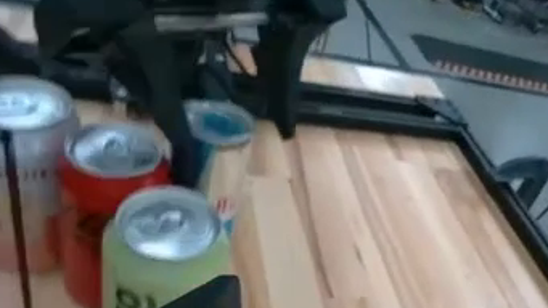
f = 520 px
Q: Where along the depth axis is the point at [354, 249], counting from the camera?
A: 47.3 cm.
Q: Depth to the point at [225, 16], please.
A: 33.4 cm.
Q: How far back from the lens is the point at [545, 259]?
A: 50.5 cm.
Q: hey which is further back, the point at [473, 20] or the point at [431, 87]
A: The point at [473, 20].
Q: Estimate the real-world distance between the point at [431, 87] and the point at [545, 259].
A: 35.5 cm.
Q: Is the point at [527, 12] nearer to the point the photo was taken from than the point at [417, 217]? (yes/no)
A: No.
